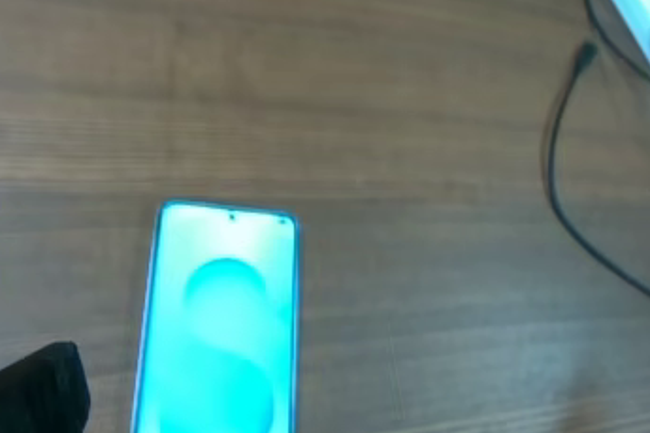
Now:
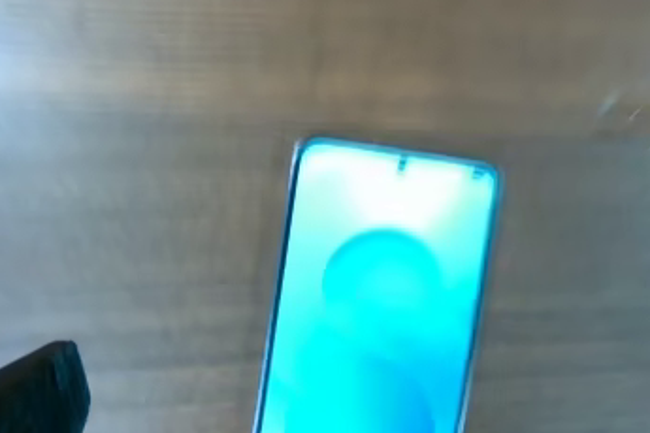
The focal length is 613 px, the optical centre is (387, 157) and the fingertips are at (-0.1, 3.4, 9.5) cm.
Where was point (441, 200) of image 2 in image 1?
[261, 238]
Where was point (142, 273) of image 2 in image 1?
[42, 305]
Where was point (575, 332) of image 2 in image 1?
[366, 332]
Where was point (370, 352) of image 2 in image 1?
[222, 349]
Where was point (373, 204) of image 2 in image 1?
[215, 241]
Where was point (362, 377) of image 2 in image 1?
[217, 369]
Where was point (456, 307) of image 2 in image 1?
[281, 313]
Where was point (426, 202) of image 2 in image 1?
[251, 239]
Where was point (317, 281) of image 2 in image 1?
[179, 298]
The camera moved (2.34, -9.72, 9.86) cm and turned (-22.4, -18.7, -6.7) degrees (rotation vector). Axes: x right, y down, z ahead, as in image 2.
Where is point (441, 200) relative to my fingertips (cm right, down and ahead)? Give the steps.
In image 1: (261, 238)
Lens distortion: small
With the camera's turn undone = (261, 238) rotated by (22.4, 18.7, 6.7) degrees = (470, -11)
Parallax in y = -11 - 200 = -211 px
Pixels from centre = -11 - 157 = -168 px
Depth = (focal length * move down - pixels from centre * move ahead) / parallax = (613 * (-9.72) - (-168) * 9.86) / (-211) = (-5958.36 - (-1656.48)) / (-211) = -4301.88 / (-211) = 20.4 cm
Right of the camera = (x - centre x) * depth / focal length = (441 - 387) * 20.4 / 613 = 1.8 cm
Down from the camera = (y - centre y) * depth / focal length = (200 - 157) * 20.4 / 613 = 1.4 cm
Offset = (right, down, depth) - fingertips = (1.8, 1.4, 20.4) - (-0.1, 3.4, 9.5) = (1.9, -2.0, 10.9) cm
Is that point where the fingertips would close? no
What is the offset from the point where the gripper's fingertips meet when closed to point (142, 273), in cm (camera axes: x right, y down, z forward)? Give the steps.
In image 1: (42, 305)
Lens distortion: small
With the camera's turn undone = (42, 305) rotated by (22.4, 18.7, 6.7) degrees = (274, 32)
Parallax in y = 32 - 273 = -241 px
Pixels from centre = 32 - 157 = -125 px
Depth = (focal length * move down - pixels from centre * move ahead) / parallax = (613 * (-9.72) - (-125) * 9.86) / (-241) = (-5958.36 - (-1232.5)) / (-241) = -4725.86 / (-241) = 19.6 cm
Right of the camera = (x - centre x) * depth / focal length = (142 - 387) * 19.6 / 613 = -7.8 cm
Down from the camera = (y - centre y) * depth / focal length = (273 - 157) * 19.6 / 613 = 3.7 cm
Offset = (right, down, depth) - fingertips = (-7.8, 3.7, 19.6) - (-0.1, 3.4, 9.5) = (-7.7, 0.3, 10.1) cm
Is that point where the fingertips would close? no
